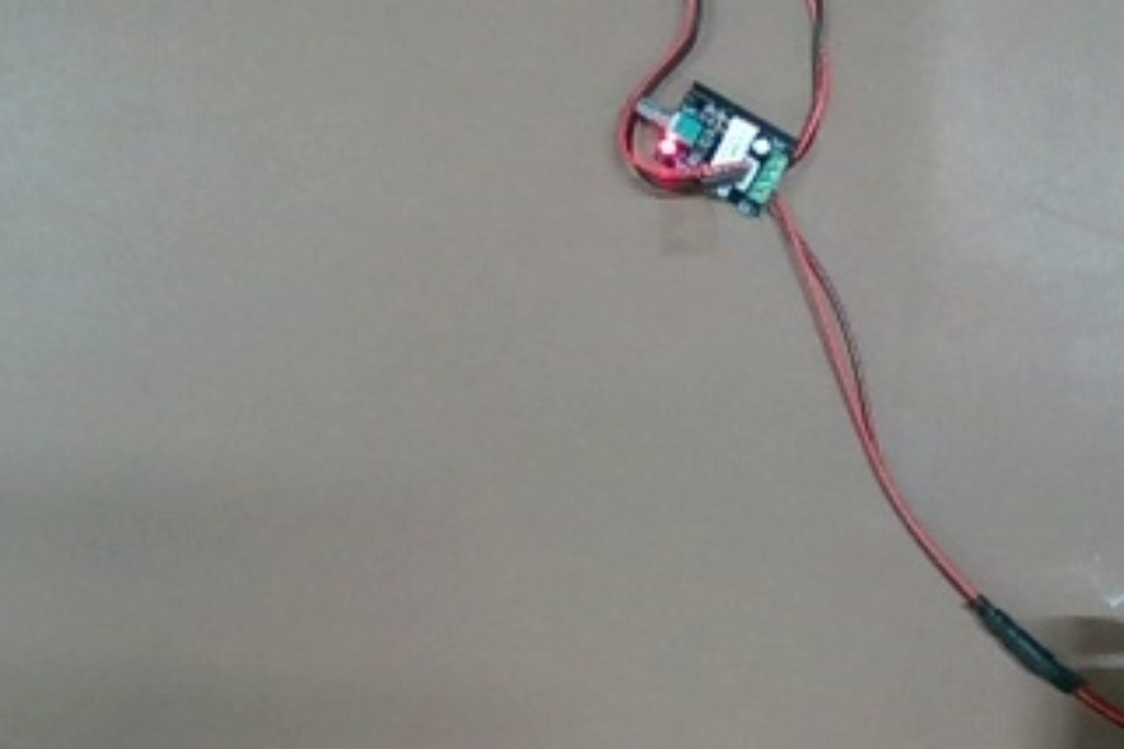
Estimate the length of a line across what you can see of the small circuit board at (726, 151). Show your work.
Actual size ≈ 5.3 cm
Edge pixels: (665, 116), (780, 182)
Size in pixels = sqrt((780 - 665)^2 + (182 - 116)^2) = 133 px
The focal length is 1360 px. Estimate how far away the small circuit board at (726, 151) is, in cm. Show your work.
Distance from the camera = focal length * actual size / size in pixels = 1360 * 5.3 / 133 = 54.2 cm
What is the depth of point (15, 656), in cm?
58.4
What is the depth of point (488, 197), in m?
0.554
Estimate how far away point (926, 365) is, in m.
0.569
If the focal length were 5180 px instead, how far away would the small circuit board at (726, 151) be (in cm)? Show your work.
Distance from the camera = focal length * actual size / size in pixels = 5180 * 5.3 / 133 = 206.4 cm
